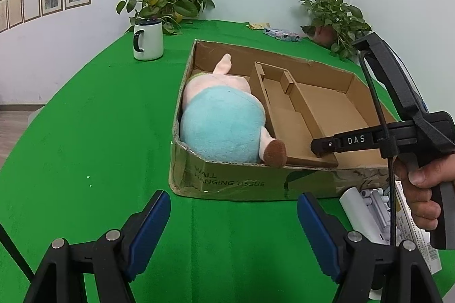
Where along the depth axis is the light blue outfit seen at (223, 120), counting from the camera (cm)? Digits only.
19.7
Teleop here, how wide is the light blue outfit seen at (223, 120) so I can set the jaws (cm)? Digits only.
8.3
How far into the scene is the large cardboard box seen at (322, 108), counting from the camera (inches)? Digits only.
17.4
